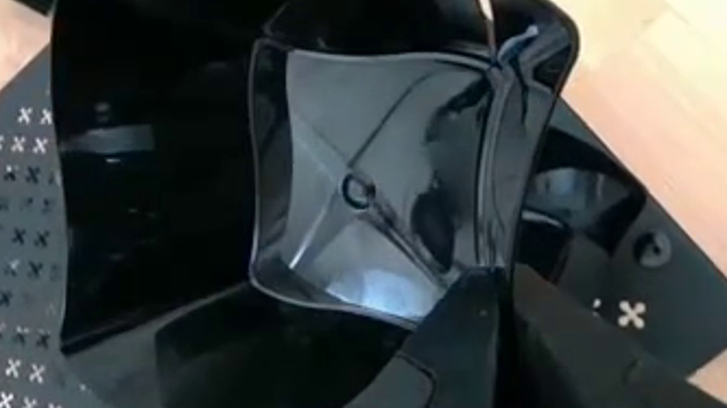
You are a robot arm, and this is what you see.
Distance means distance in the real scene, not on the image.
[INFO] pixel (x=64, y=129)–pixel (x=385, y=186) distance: 6.9 centimeters
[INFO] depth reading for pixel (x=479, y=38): 12.2 centimeters
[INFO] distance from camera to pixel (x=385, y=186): 13.0 centimeters
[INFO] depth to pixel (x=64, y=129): 14.9 centimeters
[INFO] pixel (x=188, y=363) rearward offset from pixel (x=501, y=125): 2.2 centimeters
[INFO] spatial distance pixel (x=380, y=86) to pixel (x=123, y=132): 5.6 centimeters
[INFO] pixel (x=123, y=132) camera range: 15.0 centimeters
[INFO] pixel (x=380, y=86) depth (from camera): 13.2 centimeters
